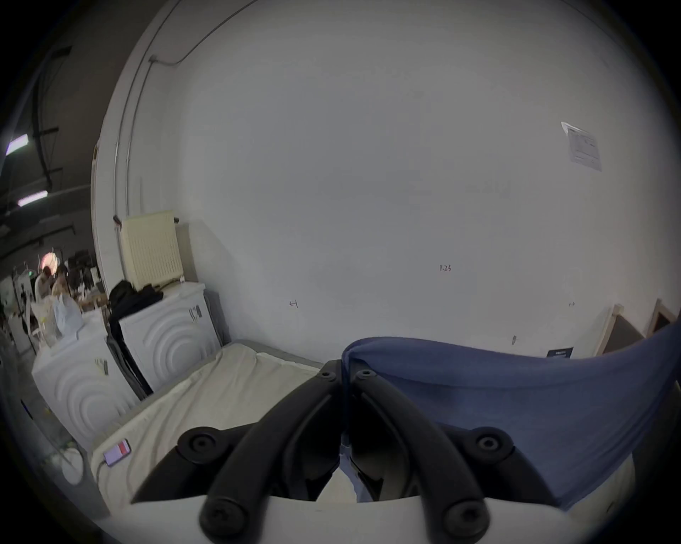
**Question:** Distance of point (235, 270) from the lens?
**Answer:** 41 in.

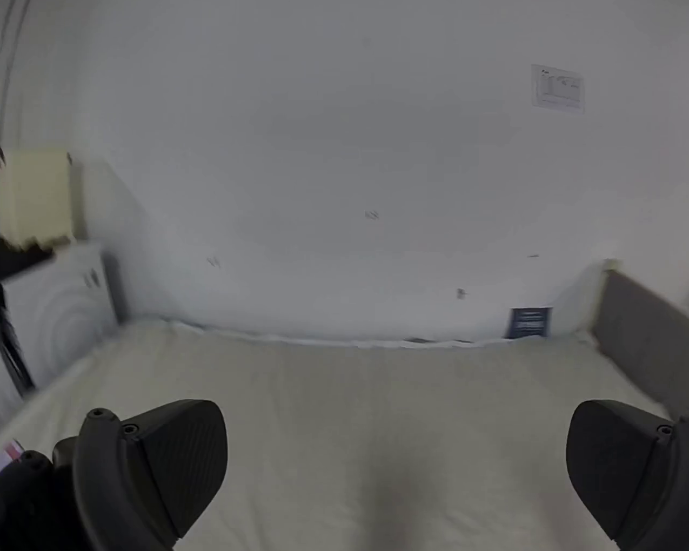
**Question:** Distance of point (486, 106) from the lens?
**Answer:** 33 in.

